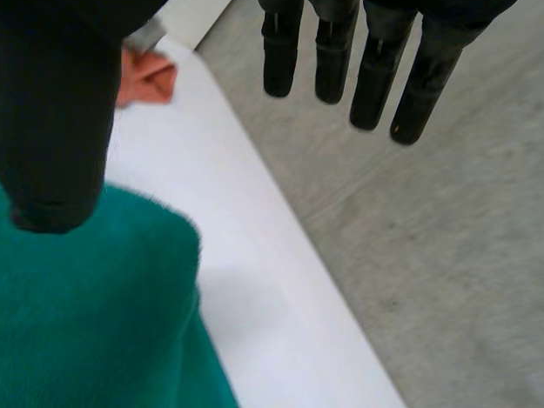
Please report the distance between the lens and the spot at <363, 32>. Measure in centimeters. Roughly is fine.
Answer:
65 cm.
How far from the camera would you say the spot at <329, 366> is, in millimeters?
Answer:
480 mm.
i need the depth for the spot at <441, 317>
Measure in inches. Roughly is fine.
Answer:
22 in.
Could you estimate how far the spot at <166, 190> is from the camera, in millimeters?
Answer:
457 mm.
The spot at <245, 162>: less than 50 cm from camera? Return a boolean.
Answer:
False
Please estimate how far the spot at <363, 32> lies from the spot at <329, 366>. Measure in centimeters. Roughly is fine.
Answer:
59 cm.
